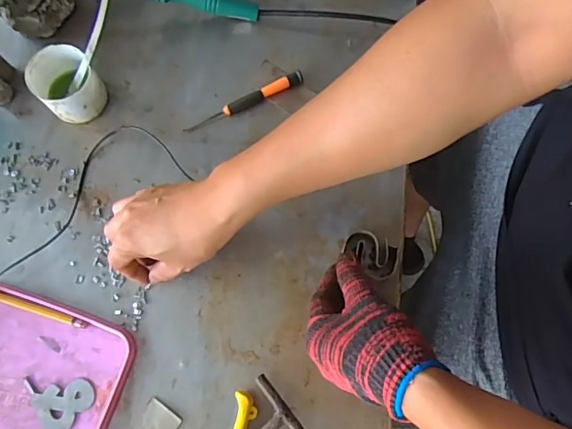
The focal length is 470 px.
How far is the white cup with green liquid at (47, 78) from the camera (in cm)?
50.5
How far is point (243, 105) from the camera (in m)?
0.516
